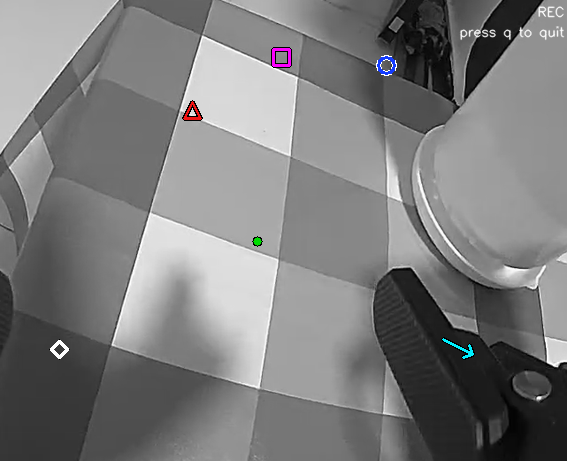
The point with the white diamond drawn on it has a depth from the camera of 7.4 inches.
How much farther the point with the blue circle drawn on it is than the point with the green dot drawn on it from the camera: 33.8 inches.
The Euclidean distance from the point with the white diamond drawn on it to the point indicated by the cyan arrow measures 6.0 inches.
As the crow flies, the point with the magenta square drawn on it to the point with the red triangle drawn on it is 3.3 inches.
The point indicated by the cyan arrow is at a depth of 3.5 inches.
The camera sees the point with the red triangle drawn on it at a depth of 10.6 inches.
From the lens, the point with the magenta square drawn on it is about 12.7 inches away.
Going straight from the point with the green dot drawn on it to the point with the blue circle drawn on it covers 37.7 inches.
